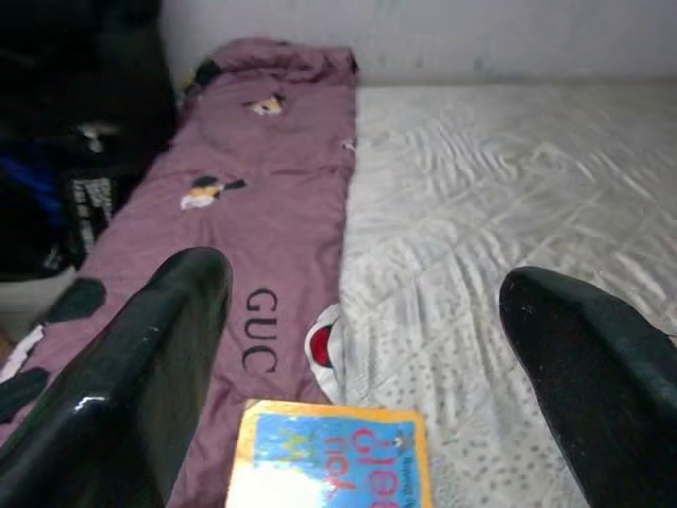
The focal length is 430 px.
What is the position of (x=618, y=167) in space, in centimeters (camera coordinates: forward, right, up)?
(87.4, 56.6, 17.6)

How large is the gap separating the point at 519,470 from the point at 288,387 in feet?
0.808

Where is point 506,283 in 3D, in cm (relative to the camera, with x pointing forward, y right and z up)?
(10.0, 3.8, -0.7)

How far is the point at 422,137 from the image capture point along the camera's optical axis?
3.333 ft

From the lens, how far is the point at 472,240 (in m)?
0.696

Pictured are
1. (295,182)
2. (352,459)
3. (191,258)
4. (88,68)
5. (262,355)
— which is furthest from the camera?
(88,68)

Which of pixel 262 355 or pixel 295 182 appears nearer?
pixel 262 355

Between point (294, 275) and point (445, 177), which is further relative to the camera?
point (445, 177)

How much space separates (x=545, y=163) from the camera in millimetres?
893

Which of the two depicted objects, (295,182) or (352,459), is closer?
(352,459)

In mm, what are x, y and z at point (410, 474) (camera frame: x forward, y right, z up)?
(397, 65, -204)

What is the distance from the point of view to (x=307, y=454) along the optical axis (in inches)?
15.87

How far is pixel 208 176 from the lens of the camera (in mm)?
854

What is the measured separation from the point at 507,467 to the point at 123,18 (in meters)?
1.081

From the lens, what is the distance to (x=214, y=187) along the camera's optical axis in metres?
0.817

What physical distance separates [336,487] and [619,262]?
0.535 m

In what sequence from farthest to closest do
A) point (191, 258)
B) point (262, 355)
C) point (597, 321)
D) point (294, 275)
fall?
point (294, 275), point (262, 355), point (191, 258), point (597, 321)

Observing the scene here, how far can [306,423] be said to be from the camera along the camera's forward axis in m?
0.424

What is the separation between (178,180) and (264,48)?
585 millimetres

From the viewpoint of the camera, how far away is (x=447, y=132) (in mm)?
1028

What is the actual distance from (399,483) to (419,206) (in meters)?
0.487

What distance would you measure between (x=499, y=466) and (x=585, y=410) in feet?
1.336

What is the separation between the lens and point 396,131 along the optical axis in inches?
41.10
